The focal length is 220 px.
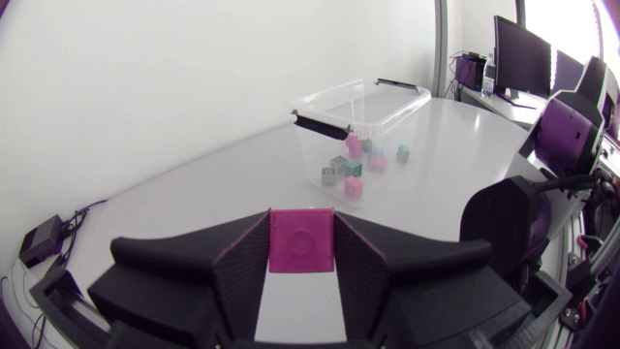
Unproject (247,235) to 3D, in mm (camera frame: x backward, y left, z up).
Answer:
(-67, 17, -25)

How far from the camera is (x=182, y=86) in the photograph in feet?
1.688

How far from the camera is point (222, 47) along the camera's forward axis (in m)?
0.534

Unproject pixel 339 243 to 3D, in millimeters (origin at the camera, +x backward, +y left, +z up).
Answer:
(-87, -16, -36)

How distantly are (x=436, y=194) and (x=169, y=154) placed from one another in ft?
2.270

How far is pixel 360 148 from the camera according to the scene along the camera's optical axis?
0.318m

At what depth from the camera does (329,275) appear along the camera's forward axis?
280mm

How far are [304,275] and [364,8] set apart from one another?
0.982 metres

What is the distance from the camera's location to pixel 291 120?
77.6 cm

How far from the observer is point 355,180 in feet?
1.207

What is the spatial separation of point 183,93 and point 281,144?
0.320m

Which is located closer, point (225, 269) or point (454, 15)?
point (225, 269)

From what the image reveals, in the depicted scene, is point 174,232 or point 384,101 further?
point 384,101

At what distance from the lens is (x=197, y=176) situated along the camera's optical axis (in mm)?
532

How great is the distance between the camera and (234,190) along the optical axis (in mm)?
469

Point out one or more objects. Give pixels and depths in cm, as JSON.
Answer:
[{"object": "red brick", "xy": [301, 240], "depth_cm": 9.7}]

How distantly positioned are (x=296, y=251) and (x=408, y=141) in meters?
0.431

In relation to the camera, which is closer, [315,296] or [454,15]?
[315,296]
